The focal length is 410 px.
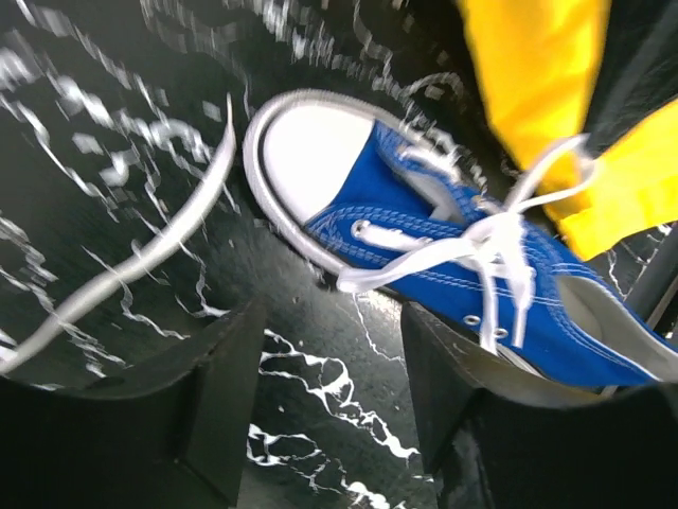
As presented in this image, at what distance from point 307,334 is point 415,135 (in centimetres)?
14.2

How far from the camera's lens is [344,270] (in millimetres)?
220

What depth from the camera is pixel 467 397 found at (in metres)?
0.076

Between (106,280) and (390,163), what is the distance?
165 millimetres

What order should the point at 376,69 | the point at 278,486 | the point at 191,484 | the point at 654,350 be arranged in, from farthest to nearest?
the point at 376,69, the point at 278,486, the point at 654,350, the point at 191,484

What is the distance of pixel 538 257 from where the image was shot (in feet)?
0.670

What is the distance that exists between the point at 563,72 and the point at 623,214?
0.104 meters

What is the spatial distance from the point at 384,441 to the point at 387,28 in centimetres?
26.0

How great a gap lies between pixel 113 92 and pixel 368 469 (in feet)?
0.863

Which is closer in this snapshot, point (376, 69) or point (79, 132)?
point (79, 132)

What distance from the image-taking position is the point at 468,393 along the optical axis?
0.246ft

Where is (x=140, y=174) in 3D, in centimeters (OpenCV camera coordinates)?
(-11.2, -4.7, 22.9)

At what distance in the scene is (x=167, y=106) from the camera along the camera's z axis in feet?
0.765

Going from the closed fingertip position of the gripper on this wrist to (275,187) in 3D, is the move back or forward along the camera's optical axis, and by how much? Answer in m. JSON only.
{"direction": "forward", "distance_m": 0.059}

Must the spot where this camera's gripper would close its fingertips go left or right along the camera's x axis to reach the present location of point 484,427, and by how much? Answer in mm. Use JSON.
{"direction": "right", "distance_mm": 25}

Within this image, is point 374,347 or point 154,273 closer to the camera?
point 154,273

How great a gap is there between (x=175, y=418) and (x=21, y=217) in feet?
0.686

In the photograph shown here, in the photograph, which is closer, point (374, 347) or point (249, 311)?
point (249, 311)

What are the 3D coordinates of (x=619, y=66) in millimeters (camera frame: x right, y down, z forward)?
(116, -80, 170)

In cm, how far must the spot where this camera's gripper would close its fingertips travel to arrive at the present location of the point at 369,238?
6.6

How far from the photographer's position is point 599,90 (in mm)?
182

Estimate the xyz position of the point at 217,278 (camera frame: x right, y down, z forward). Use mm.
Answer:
(-70, 11, 235)

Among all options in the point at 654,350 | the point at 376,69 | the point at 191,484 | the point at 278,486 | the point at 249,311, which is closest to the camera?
the point at 191,484

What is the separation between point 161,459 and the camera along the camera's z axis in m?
0.064

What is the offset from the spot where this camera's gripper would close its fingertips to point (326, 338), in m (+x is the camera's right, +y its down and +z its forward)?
(-0.006, 0.029, 0.098)

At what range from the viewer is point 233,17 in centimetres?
24.3

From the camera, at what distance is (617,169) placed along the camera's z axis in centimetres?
26.2
